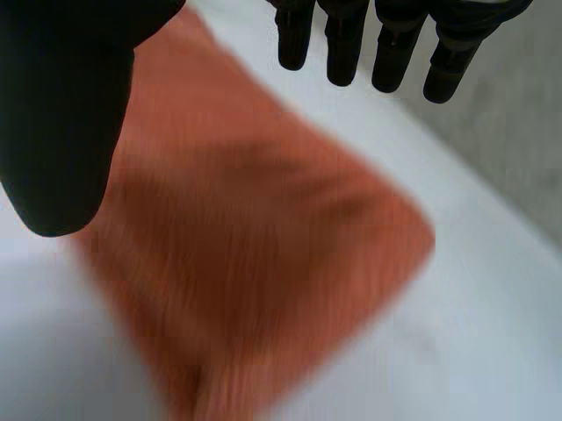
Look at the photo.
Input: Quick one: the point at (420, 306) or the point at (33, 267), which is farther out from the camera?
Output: My answer is the point at (420, 306).
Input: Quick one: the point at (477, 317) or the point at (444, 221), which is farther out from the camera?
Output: My answer is the point at (444, 221).
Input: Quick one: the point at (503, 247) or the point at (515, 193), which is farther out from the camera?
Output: My answer is the point at (515, 193).
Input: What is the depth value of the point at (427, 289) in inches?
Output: It's 11.9 in away.
